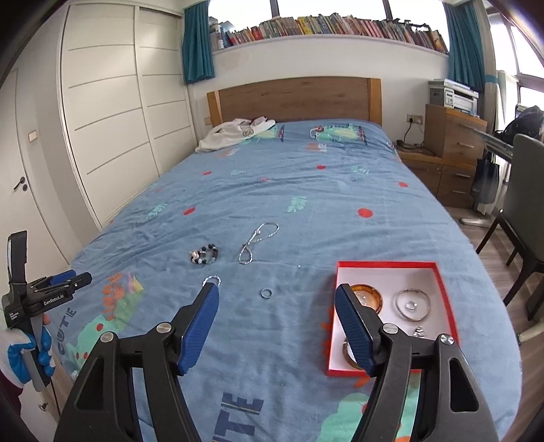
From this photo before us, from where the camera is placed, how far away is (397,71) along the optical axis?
3.861ft

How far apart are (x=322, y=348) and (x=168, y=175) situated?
119.9 cm

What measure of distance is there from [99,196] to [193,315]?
1413 millimetres

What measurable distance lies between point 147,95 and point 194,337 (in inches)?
74.04

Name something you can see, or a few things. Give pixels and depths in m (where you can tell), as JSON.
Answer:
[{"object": "red box", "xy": [388, 264], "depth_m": 0.349}, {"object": "silver twisted bracelet", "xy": [213, 281]}, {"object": "printer", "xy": [454, 97]}, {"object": "wooden headboard", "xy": [292, 99], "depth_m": 1.532}, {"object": "beaded bracelet", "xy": [201, 253]}, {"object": "small ring", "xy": [266, 292]}]

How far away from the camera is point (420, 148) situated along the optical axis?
142.5 centimetres

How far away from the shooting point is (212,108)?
1.704 metres

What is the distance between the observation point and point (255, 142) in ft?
4.432

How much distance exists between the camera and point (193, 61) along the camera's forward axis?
1384 mm

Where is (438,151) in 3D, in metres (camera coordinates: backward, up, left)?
(-1.238, 0.659, -1.318)

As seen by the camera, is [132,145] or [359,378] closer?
[359,378]

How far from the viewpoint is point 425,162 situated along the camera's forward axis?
49.80 inches

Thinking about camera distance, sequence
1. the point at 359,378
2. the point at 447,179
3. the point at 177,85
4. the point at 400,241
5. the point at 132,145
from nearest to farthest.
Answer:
1. the point at 359,378
2. the point at 400,241
3. the point at 132,145
4. the point at 447,179
5. the point at 177,85

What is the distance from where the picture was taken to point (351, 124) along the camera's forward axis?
1.280m

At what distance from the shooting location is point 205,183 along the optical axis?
2.789ft

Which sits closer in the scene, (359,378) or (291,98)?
(359,378)

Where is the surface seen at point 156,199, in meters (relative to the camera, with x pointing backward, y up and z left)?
(-0.810, 0.145, 0.529)

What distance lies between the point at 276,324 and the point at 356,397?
0.172 m
